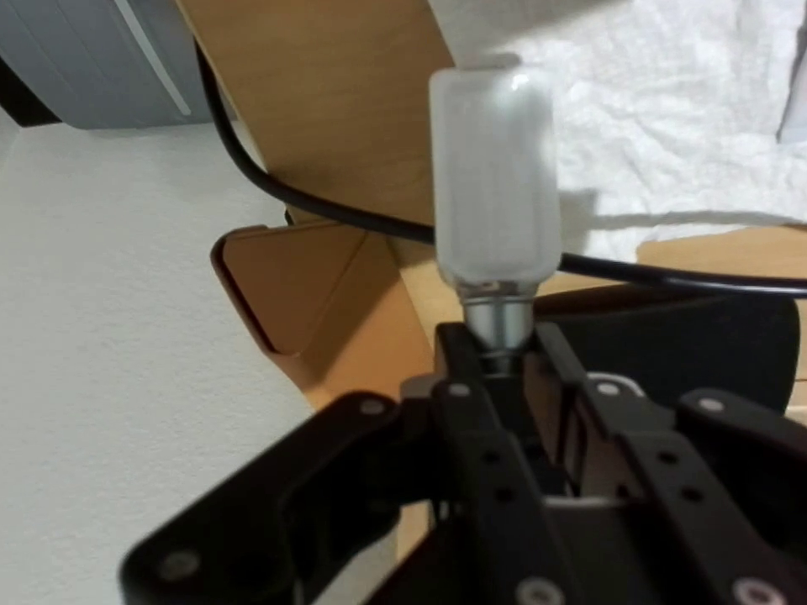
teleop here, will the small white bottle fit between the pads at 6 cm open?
Yes.
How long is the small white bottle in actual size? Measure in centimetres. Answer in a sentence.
It comes to about 7.1 cm.
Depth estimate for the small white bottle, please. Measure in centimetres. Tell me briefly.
About 15.1 cm.
